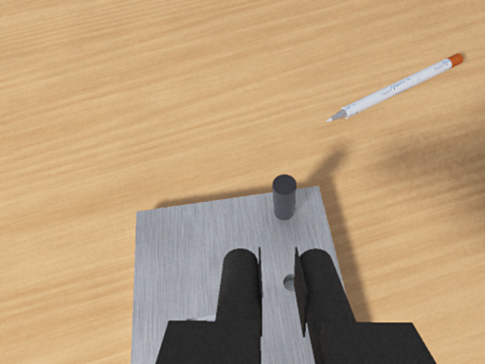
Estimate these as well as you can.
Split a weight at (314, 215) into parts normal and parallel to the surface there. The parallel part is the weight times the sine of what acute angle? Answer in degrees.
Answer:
0
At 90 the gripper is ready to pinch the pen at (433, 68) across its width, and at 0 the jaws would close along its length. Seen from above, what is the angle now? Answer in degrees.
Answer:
28
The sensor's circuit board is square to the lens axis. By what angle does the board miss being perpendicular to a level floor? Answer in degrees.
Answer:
59
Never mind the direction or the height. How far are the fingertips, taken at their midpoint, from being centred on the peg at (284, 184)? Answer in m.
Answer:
0.067
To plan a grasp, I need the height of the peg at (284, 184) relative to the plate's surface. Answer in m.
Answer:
0.035
